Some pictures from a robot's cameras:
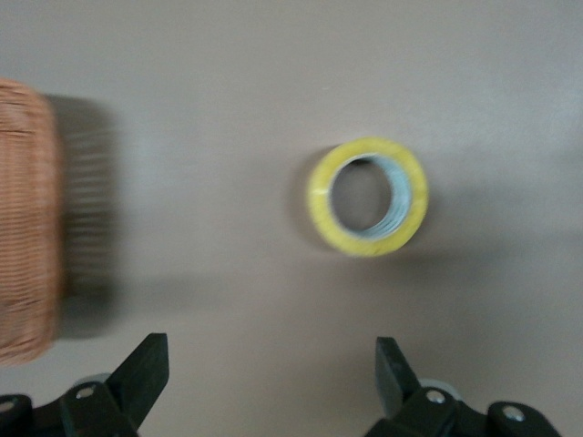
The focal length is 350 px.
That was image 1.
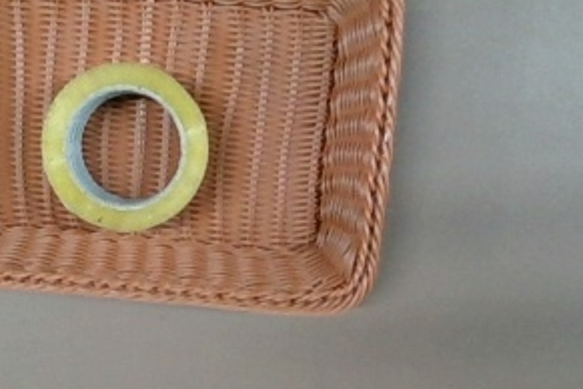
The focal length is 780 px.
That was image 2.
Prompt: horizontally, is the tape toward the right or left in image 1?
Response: Right.

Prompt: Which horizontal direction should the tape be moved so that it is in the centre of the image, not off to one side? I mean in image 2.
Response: Right.

